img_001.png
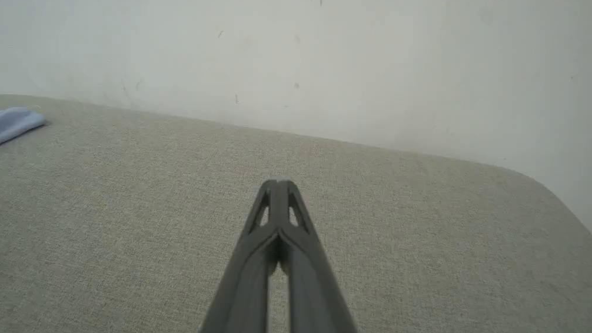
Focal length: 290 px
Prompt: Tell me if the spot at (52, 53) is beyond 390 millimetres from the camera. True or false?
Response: true

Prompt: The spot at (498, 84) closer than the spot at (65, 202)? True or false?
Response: false

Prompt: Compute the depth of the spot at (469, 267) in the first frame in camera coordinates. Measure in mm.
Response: approx. 295 millimetres

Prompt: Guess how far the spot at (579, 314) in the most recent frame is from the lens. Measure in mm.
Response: approx. 272 millimetres

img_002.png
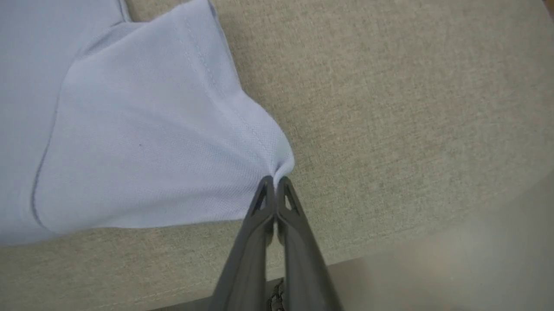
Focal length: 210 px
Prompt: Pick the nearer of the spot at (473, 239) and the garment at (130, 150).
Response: the garment at (130, 150)

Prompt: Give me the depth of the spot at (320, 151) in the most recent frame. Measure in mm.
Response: approx. 142 millimetres

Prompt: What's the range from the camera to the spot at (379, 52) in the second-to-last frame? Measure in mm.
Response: approx. 506 millimetres

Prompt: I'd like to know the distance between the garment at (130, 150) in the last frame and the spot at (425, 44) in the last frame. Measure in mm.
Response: approx. 209 millimetres

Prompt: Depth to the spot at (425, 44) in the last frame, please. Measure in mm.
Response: approx. 145 millimetres

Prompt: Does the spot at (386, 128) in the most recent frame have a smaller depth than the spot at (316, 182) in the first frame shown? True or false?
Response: true

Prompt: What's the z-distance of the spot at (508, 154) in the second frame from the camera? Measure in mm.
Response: approx. 145 millimetres

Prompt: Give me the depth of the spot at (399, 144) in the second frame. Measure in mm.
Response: approx. 141 millimetres

